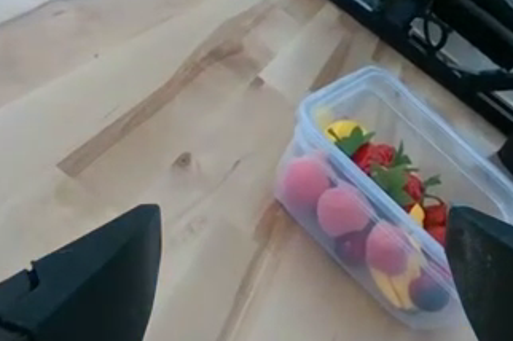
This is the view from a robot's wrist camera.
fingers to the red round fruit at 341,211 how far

Approximately 22.9 centimeters.

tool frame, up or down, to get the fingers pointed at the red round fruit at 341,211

Down.

